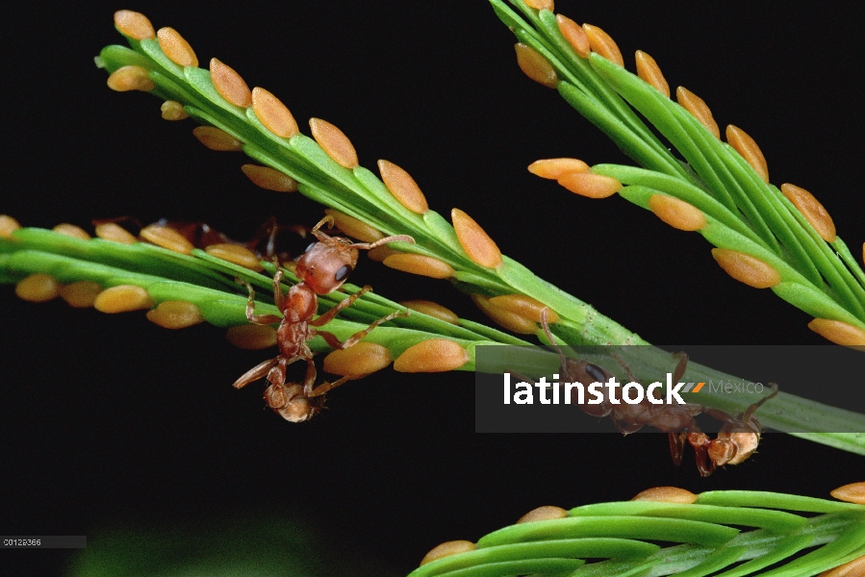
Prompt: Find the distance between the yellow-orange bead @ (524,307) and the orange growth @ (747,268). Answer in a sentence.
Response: My estimate is 0.5 centimetres.

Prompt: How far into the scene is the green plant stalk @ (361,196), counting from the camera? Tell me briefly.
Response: Somewhere near 2.6 centimetres.

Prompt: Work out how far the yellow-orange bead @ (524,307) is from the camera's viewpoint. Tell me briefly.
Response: Roughly 2.7 centimetres from the viewpoint.

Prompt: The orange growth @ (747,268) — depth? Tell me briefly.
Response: Close to 2.7 centimetres.

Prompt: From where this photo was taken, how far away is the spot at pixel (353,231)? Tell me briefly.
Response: Approximately 2.8 centimetres.

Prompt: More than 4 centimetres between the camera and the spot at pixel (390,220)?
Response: No

